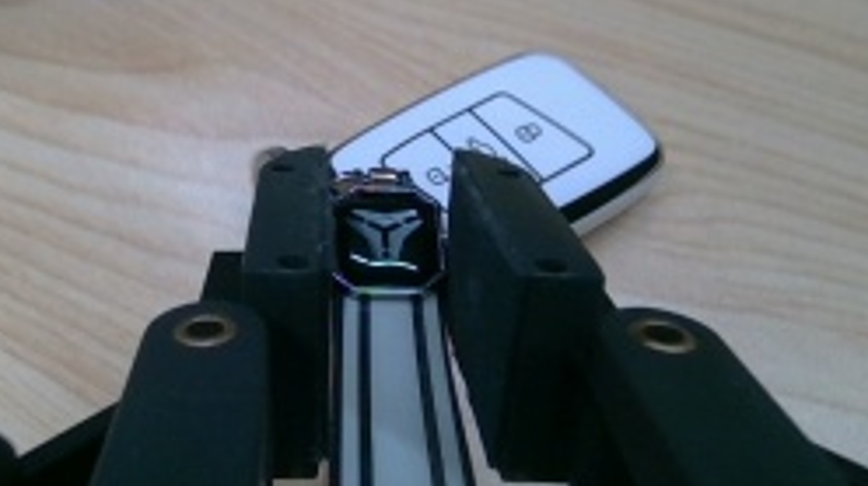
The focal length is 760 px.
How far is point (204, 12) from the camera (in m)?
0.202
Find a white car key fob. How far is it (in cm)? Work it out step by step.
Position in the image: (526, 110)
Edges: (398, 111), (660, 160)
Span in pixels = sqrt((660 - 398)**2 + (160 - 111)**2) = 267 px
Actual span ~ 5.4 cm
Distance = focal length * actual span / span in pixels = 760 * 5.4 / 267 = 15.4 cm
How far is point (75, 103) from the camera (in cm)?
18.7
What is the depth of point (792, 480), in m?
0.053
